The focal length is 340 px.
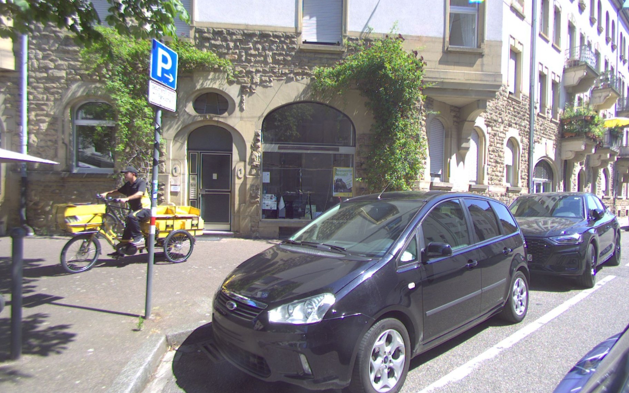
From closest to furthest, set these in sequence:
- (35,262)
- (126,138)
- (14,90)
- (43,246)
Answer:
(35,262) < (43,246) < (126,138) < (14,90)

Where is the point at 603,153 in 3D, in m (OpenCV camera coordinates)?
(18.09, -2.58, 21.70)

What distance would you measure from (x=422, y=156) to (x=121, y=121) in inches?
334

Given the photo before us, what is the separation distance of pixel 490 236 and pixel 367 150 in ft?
20.5

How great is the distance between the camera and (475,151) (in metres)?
12.4

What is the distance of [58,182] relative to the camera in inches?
363

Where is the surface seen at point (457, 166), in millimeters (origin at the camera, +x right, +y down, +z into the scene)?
(4821, -960, 11633)

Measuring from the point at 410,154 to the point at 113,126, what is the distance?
325 inches

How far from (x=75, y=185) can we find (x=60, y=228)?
4.78 m

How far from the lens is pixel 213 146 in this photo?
9.88 meters

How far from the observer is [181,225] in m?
6.53

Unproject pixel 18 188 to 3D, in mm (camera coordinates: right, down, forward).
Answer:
(-7980, -198, 9115)

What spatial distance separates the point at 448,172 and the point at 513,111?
216 inches

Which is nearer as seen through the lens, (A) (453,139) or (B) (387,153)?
(B) (387,153)

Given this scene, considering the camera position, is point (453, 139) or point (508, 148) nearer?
point (453, 139)

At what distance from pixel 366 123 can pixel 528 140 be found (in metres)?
9.58

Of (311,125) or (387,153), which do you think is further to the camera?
(311,125)

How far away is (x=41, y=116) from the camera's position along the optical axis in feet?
30.1

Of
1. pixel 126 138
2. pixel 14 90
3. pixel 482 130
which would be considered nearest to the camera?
pixel 126 138

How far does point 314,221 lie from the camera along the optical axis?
404 cm

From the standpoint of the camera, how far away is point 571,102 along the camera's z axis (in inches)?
730

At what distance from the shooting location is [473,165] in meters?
12.7

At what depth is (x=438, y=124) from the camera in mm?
11256
